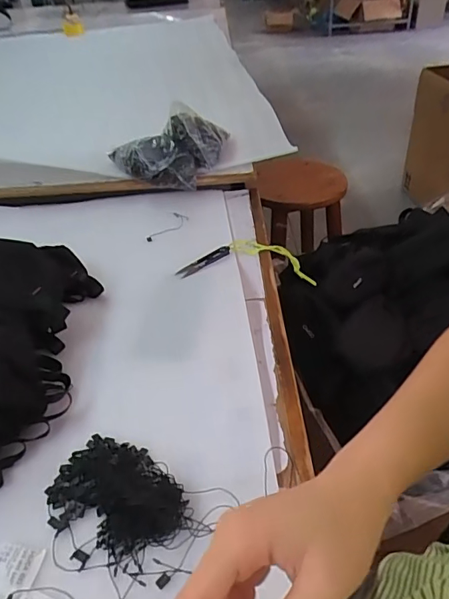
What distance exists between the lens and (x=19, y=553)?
387 millimetres

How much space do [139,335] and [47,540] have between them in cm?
24.3

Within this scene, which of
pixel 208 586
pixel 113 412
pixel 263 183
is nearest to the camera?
pixel 208 586

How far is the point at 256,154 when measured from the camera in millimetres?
2010

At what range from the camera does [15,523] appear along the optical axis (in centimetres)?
40.9

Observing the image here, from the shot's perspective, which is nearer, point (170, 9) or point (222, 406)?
point (222, 406)

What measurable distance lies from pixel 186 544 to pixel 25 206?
69.1cm

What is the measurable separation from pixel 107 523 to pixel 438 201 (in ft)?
3.242

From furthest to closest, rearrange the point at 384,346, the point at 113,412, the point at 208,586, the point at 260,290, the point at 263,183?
the point at 263,183, the point at 384,346, the point at 260,290, the point at 113,412, the point at 208,586

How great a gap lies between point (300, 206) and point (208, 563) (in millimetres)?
1115

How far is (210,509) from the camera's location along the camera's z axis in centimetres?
40.0

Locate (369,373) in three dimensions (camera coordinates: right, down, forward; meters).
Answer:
(0.224, 0.114, 0.738)

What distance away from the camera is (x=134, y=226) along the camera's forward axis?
0.789m

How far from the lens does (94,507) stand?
414 millimetres

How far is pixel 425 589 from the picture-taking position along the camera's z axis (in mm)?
351

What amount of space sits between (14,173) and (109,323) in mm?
423

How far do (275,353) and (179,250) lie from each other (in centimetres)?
30.0

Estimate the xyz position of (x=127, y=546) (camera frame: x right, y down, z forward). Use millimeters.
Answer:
(-79, 200, 387)

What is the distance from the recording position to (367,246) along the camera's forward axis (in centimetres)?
87.3

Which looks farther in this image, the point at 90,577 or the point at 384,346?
the point at 384,346

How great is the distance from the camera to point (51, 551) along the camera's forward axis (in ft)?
1.282

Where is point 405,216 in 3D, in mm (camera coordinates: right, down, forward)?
(388, -177, 1021)
